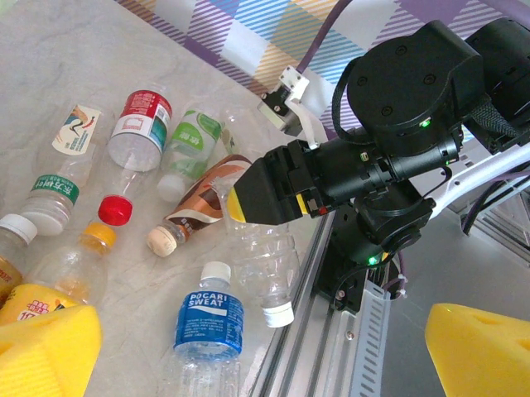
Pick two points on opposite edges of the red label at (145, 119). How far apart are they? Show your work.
Physical span ≈ 5.6 cm
Edges: (122, 112), (167, 126)
Span in pixels = sqrt((167 - 122)^2 + (126 - 112)^2) = 47 px
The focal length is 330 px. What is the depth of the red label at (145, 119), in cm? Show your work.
Distance from the camera = focal length * physical span / span in pixels = 330 * 5.6 / 47 = 39.3 cm
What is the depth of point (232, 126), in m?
0.498
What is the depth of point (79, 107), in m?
0.370
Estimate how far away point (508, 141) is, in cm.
22.6
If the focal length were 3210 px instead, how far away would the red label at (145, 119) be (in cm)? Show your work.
Distance from the camera = focal length * physical span / span in pixels = 3210 * 5.6 / 47 = 382.5 cm
